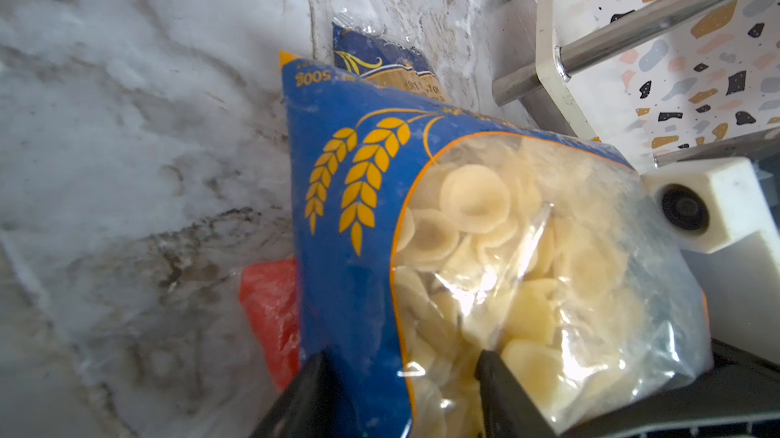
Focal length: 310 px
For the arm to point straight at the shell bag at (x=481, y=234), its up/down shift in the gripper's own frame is 3.9 cm up.
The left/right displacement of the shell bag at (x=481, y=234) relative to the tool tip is 2.2 cm right.
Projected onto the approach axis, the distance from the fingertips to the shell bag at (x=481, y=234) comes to 1.3 cm.
